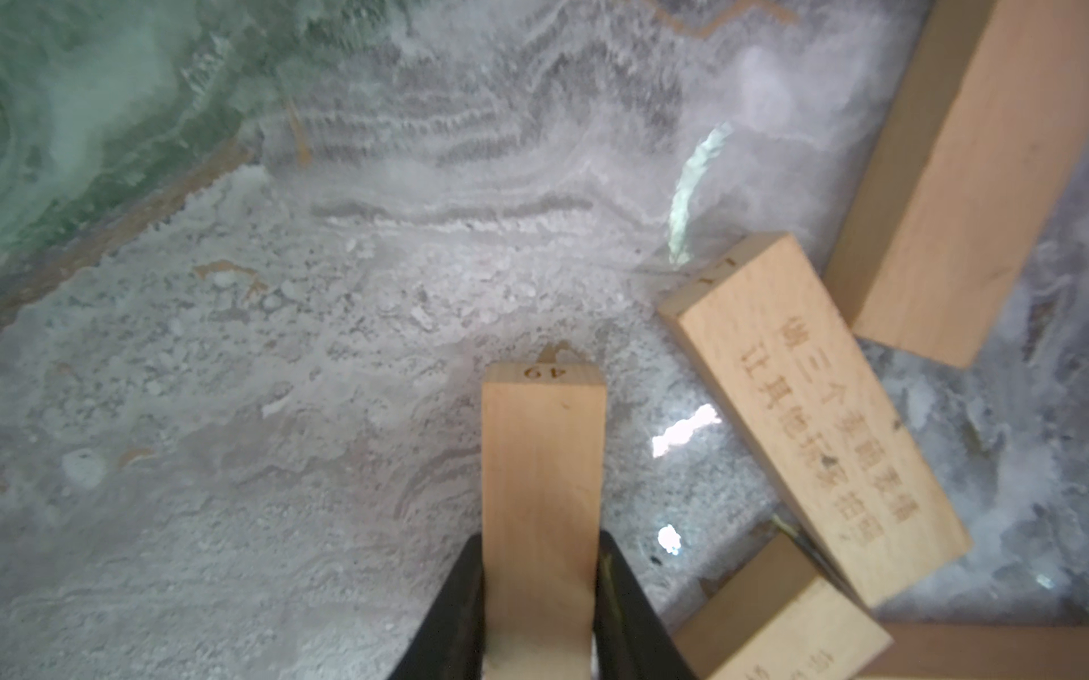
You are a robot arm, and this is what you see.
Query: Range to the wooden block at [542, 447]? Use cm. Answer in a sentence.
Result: The distance between the lens and the wooden block at [542, 447] is 7.5 cm.
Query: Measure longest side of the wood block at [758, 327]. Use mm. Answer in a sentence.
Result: Measured end to end, the wood block at [758, 327] is approximately 76 mm.
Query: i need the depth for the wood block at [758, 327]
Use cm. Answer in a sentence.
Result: The distance between the lens and the wood block at [758, 327] is 7.1 cm.
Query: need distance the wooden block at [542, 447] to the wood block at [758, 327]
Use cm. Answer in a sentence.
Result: From the wooden block at [542, 447] to the wood block at [758, 327] it is 4.6 cm.
